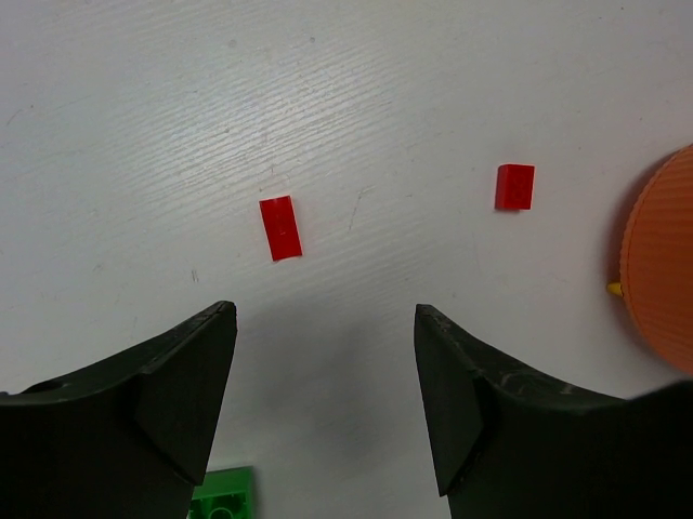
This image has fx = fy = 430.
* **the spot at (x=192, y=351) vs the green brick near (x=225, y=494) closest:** The spot at (x=192, y=351)
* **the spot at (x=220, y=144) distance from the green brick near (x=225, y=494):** 182 millimetres
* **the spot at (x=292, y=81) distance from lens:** 219 millimetres
